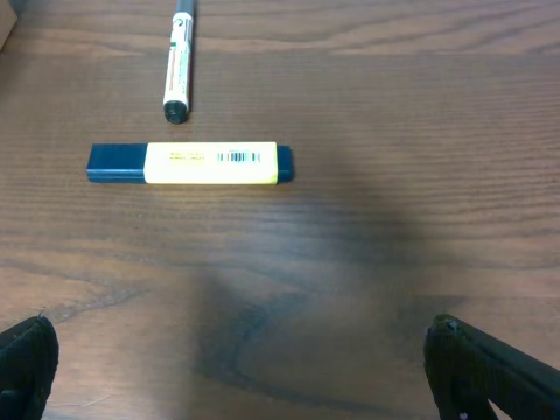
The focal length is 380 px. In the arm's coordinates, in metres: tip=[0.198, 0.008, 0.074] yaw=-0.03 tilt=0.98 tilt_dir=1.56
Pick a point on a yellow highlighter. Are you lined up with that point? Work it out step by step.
Yellow highlighter: pixel (146, 162)
Going straight down, the gripper lands at: (245, 387)
Offset right in the image ≈ -0.054 m
Offset up in the image ≈ 0.114 m
Image right, in the arm's axes = (cos(yaw), sin(yaw)) = (cos(-0.03), sin(-0.03)) = (1.000, -0.030)
Image up, in the arm's axes = (-sin(yaw), cos(yaw)) = (0.030, 1.000)
Move = offset right × image right + offset up × image up = -0.054 × (1.000, -0.030) + 0.114 × (0.030, 1.000) = (-0.051, 0.116) m
Goal = tip + move = (0.198, 0.008) + (-0.051, 0.116) = (0.147, 0.124) m
Distance to move = √((-0.051)² + 0.116²) = 0.127 m
Lined up (within 0.02 m)? 0.127 ≥ 0.02, so no
